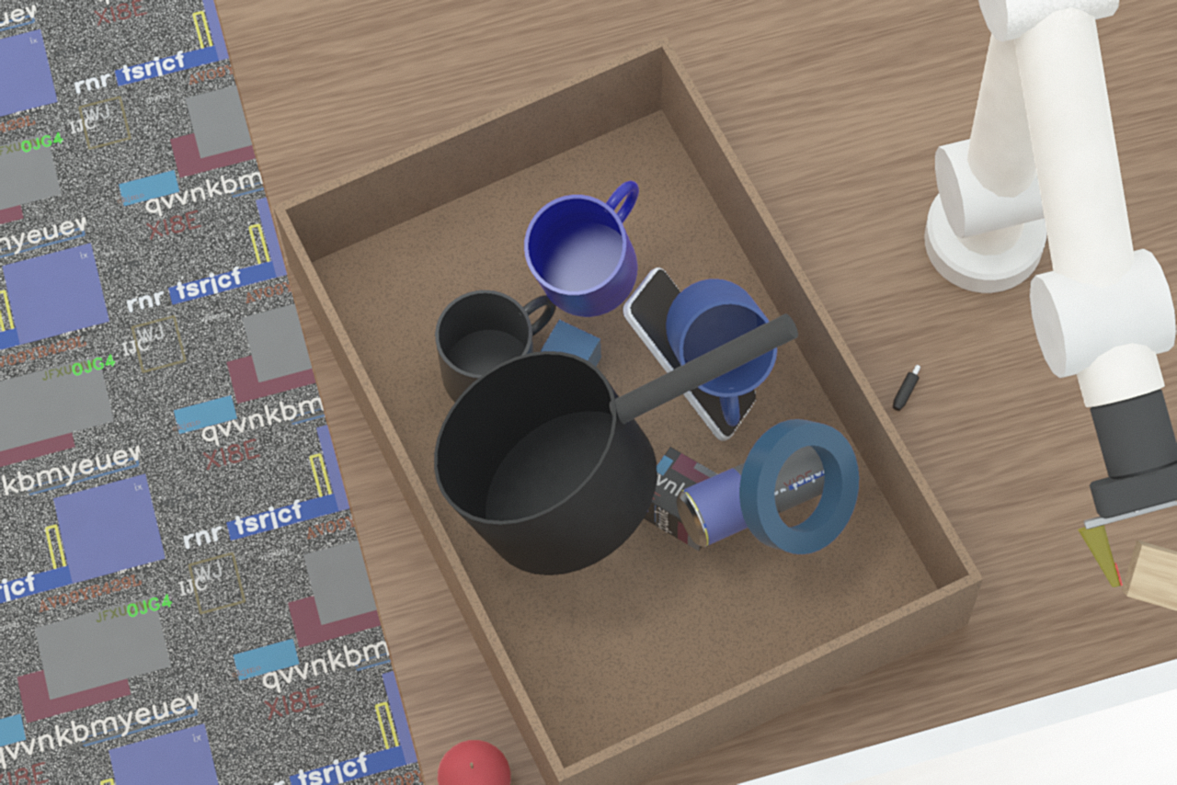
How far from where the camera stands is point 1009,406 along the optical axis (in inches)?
97.55

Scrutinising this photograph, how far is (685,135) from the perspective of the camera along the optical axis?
8.412 feet

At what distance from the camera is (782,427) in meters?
2.300

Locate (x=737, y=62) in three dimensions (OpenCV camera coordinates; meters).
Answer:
(0.145, -0.323, 2.632)

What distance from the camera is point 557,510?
7.268 feet

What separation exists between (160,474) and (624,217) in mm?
1178

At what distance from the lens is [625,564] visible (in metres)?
2.420

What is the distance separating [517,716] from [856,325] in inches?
19.74

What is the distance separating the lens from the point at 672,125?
2.595 meters

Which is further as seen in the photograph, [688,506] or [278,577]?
[278,577]

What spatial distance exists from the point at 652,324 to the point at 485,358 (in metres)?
0.181

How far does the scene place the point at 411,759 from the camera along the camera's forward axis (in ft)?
10.719

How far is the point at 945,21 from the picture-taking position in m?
2.646

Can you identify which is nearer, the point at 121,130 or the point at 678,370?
the point at 678,370

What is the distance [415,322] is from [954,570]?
0.562 meters

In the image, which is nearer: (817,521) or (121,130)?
(817,521)

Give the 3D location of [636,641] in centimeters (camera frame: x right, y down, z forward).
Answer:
(4.3, 22.1, 239.0)
